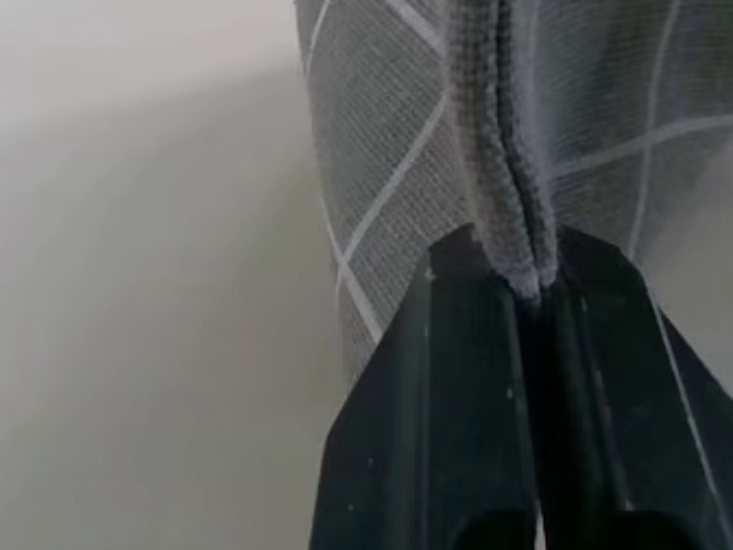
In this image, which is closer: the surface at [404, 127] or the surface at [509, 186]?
That would be the surface at [509, 186].
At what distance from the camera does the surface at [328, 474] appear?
It's roughly 0.066 metres from the lens.
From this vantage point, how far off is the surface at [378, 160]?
0.117 metres or so.
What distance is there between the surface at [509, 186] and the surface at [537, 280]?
Around 0.009 metres, point to point.
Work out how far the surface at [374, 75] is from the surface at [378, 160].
0.012 metres or so.
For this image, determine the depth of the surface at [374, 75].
It's about 0.119 metres away.
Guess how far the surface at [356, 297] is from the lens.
Maybe 0.124 metres.
